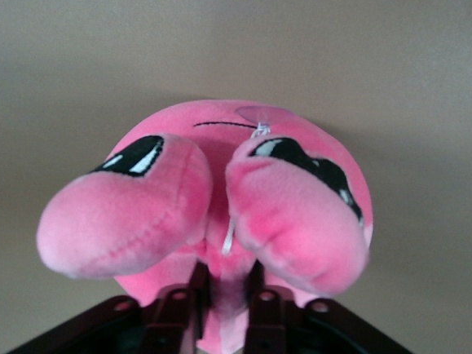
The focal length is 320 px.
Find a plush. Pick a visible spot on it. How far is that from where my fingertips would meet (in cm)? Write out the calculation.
Where the fingertips would meet: pixel (233, 274), depth ≈ 16.4 cm
Plush: pixel (189, 190), depth ≈ 11.8 cm
Ahead = object depth − fingertip depth = 11.8 − 16.4 = -4.6 cm
Right of the fingertips ≈ -1.3 cm
Down from the fingertips ≈ -4.8 cm
Total distance = √(ahead² + right² + down²) = √((-4.6)² + (-1.3)² + (-4.8)²) = 6.8 cm
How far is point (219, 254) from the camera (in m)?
0.140
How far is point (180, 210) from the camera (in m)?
0.112
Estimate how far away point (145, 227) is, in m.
0.105
